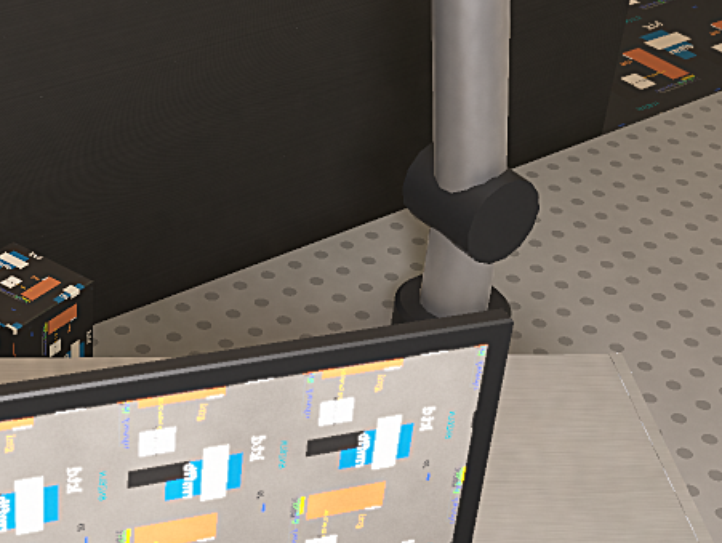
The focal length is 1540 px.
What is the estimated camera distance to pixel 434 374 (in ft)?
1.731

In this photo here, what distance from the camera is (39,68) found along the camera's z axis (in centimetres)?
138.1

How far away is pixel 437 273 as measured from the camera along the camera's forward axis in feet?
4.113

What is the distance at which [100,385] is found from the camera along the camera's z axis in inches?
18.74

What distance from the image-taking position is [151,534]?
0.519 m

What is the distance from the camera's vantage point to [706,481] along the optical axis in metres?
1.189

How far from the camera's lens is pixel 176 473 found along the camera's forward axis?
508 mm

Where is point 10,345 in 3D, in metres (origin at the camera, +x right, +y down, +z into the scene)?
(-0.214, 0.045, 0.930)

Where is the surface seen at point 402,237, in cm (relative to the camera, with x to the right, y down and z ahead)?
(3.9, -3.1, 143.6)

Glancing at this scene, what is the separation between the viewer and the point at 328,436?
0.525 metres

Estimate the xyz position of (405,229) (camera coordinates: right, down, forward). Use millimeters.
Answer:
(42, -39, 1449)

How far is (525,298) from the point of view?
54.03 inches
